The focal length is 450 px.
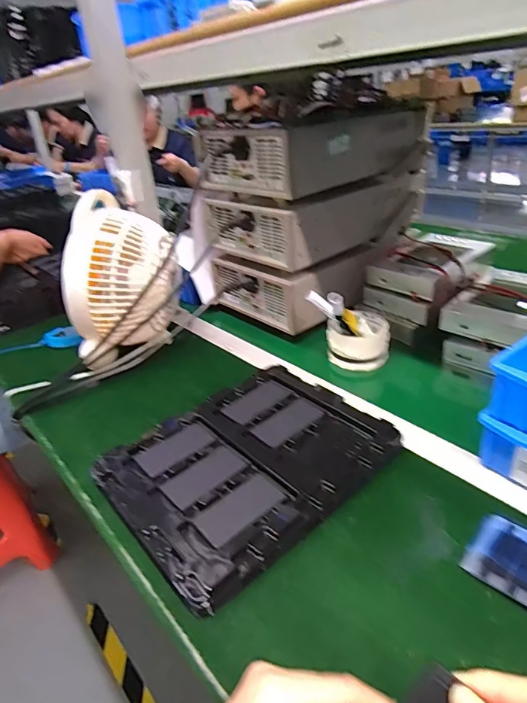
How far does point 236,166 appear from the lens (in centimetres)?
68.8

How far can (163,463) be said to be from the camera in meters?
0.49

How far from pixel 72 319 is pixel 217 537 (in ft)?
1.37

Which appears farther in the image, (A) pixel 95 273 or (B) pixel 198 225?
(B) pixel 198 225

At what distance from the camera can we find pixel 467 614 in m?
0.35

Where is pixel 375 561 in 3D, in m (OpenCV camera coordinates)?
(0.098, 0.184, 0.393)

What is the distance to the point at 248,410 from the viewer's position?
559mm

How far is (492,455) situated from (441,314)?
10.22 inches

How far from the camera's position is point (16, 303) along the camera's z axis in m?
0.88

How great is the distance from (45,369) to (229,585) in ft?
1.97

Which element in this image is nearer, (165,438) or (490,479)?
(490,479)

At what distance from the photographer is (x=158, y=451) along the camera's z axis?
1.668 feet

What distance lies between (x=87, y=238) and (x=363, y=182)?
441mm

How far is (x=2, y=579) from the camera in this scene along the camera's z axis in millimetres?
1220

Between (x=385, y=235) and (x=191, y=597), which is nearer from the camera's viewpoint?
(x=191, y=597)

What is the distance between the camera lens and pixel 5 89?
1399 mm

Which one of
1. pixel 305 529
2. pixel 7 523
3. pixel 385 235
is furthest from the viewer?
pixel 7 523

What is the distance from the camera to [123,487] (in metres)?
0.47

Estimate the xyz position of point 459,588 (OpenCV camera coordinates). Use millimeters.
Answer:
(159, 193, 365)

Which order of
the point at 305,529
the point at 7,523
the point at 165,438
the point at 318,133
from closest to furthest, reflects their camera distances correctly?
the point at 305,529 < the point at 165,438 < the point at 318,133 < the point at 7,523

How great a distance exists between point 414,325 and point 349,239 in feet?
0.59

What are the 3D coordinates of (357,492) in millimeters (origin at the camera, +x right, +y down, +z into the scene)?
(95, 143, 455)

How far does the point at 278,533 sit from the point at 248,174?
0.52m
